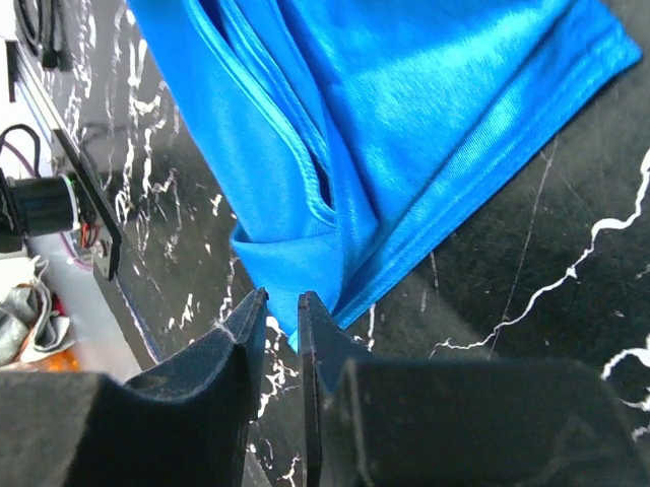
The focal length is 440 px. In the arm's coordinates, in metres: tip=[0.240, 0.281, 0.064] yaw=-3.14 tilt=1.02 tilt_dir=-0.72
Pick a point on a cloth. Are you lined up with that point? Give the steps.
Cloth: pixel (372, 109)
Where the gripper would land if lowered vertically: (362, 273)
Gap right in the picture: about -0.002 m
Gap up in the picture: about 0.063 m
Picture right, in the arm's axes = (cos(yaw), sin(yaw)) = (cos(-3.14), sin(-3.14)) = (-1.000, -0.002)
Picture up, in the arm's axes = (-sin(yaw), cos(yaw)) = (0.002, -1.000)
Move = gap right * picture right + gap up * picture up = -0.002 * (-1.000, -0.002) + 0.063 * (0.002, -1.000) = (0.002, -0.063) m
Goal = tip + move = (0.240, 0.281) + (0.002, -0.063) = (0.242, 0.218) m
Length of the move = sqrt(0.002^2 + (-0.063)^2) = 0.063 m
Lined up (within 0.02 m)? 0.063 >= 0.02, so no
